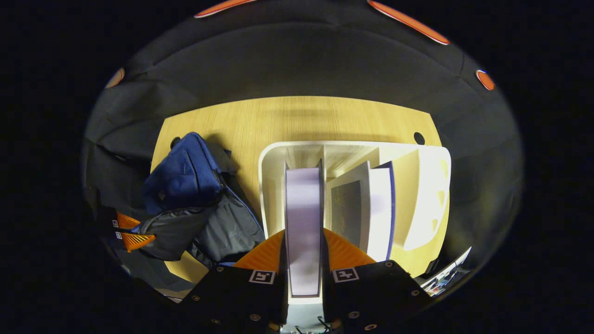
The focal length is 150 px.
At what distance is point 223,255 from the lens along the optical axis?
28.7 centimetres

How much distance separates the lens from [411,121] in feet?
1.247

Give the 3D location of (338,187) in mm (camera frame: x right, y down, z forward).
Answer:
(63, 30, 226)

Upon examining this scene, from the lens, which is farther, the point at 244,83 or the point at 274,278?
the point at 244,83

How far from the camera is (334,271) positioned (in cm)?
6.6

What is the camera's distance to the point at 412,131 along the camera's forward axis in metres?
0.375

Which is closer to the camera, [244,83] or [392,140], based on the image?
[244,83]

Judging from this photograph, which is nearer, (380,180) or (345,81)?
(380,180)

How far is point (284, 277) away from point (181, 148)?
347 millimetres

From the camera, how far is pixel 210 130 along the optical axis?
0.392 m

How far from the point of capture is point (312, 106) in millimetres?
401

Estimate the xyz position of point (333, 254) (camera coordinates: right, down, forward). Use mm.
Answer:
(26, 70, 91)

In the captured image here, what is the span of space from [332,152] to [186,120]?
0.519 metres

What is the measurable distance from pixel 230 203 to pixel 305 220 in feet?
0.771

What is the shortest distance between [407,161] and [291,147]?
0.204 m

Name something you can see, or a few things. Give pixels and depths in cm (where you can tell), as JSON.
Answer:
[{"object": "schoolbag", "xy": [183, 179], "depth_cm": 25.8}, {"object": "bookshelf", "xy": [427, 185]}]

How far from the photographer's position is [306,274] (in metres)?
0.107

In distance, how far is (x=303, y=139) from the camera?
38.1cm
